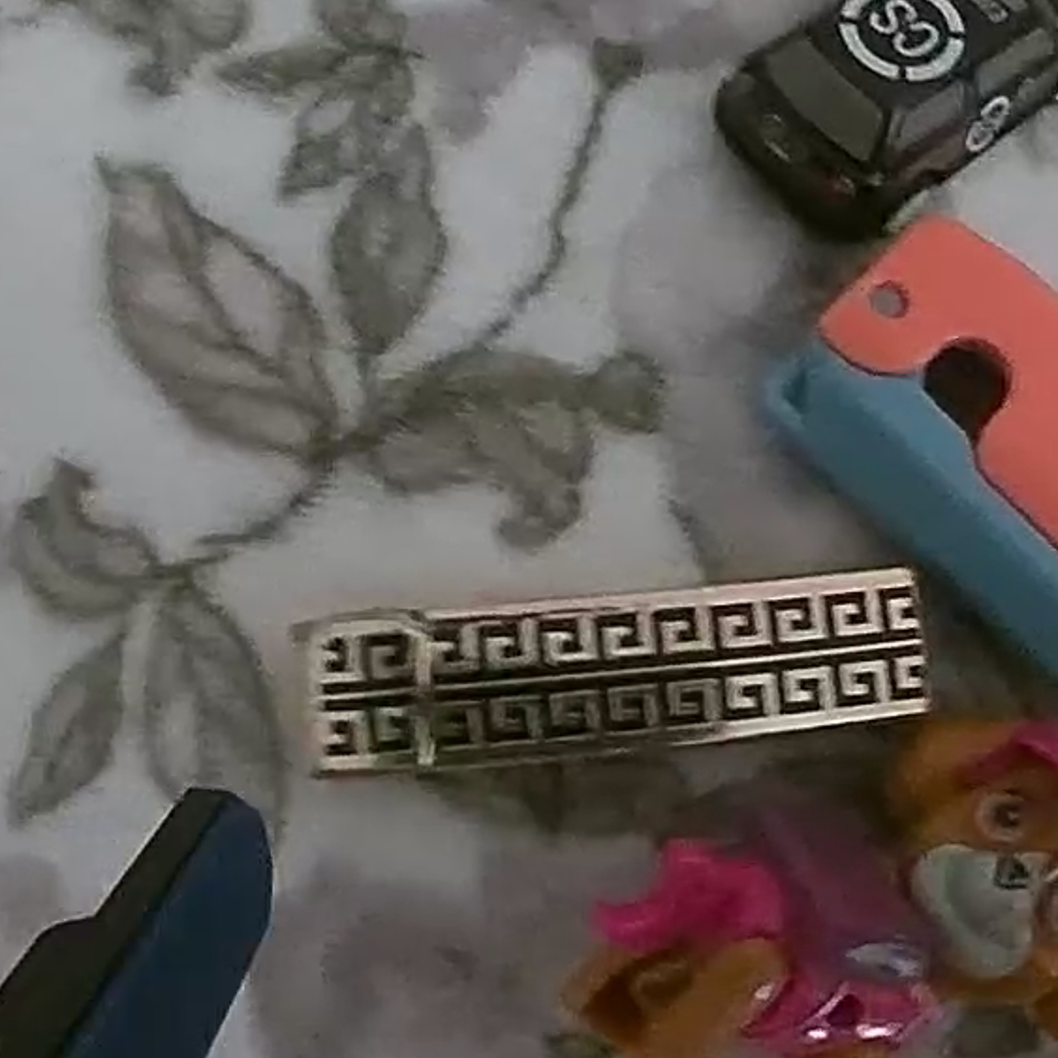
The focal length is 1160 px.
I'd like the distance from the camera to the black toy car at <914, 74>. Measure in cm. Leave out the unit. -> 15.2
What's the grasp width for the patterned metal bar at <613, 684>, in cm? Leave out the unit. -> 1.9
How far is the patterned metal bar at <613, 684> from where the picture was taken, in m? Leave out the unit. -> 0.141
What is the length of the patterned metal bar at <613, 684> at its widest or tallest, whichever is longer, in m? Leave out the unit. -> 0.080
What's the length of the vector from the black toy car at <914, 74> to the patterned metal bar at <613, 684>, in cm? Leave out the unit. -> 9.2
